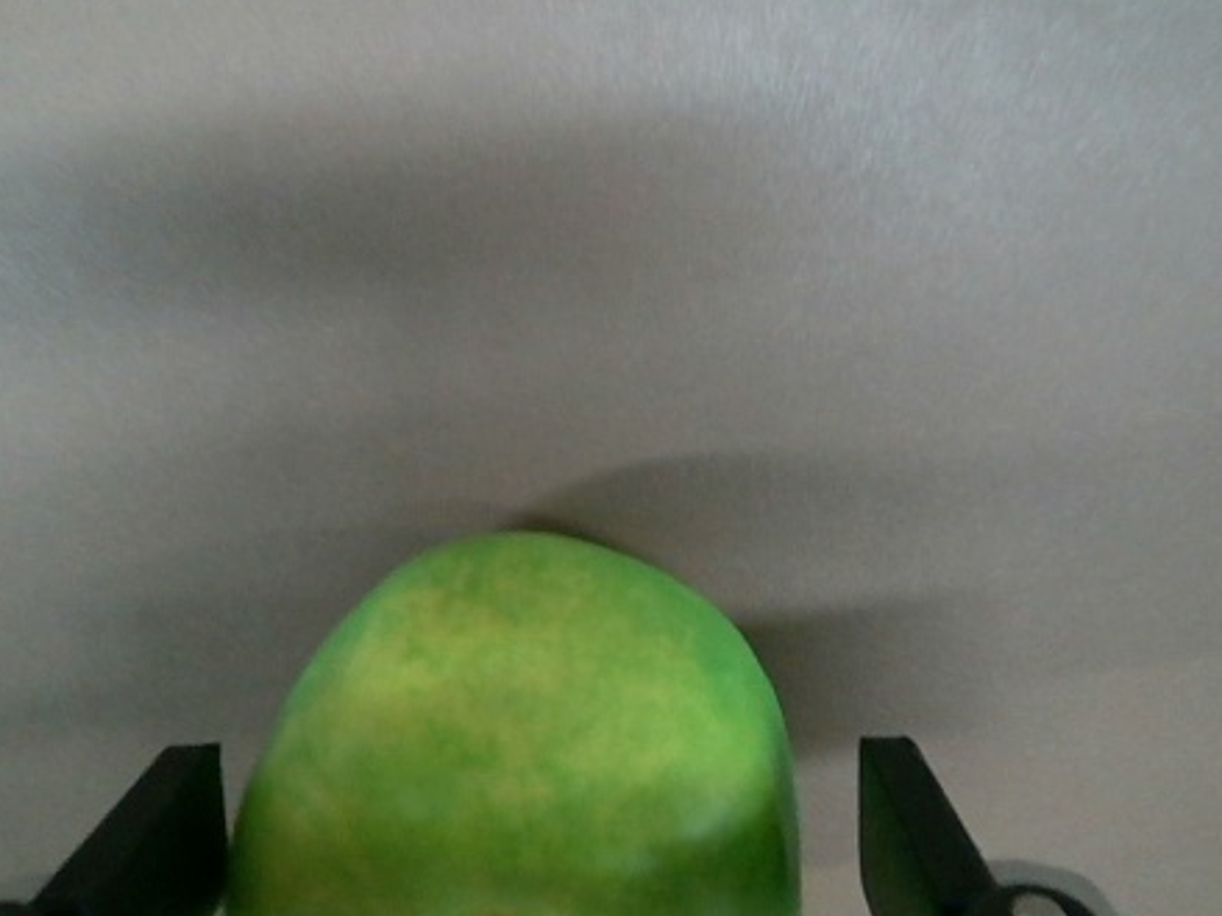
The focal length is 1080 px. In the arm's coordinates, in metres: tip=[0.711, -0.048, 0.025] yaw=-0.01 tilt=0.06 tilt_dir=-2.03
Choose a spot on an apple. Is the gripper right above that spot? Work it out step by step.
Apple: pixel (516, 811)
Spot straight below the gripper: (542, 761)
Error right in the image ≈ 0.001 m
Error up in the image ≈ 0.016 m (as if seen from straight overhead; perspective puts the point's pixel below the landing spot)
Image right, in the arm's axes = (cos(yaw), sin(yaw)) = (cos(-0.01), sin(-0.01)) = (1.000, -0.010)
Image up, in the arm's axes = (-sin(yaw), cos(yaw)) = (0.010, 1.000)
Move = error right × image right + error up × image up = 0.001 × (1.000, -0.010) + 0.016 × (0.010, 1.000) = (0.001, 0.016) m
Goal = tip + move = (0.711, -0.048) + (0.001, 0.016) = (0.712, -0.032) m
Distance to move = √(0.001² + 0.016²) = 0.016 m
Lined up (within 0.02 m)? 0.016 < 0.02, so yes
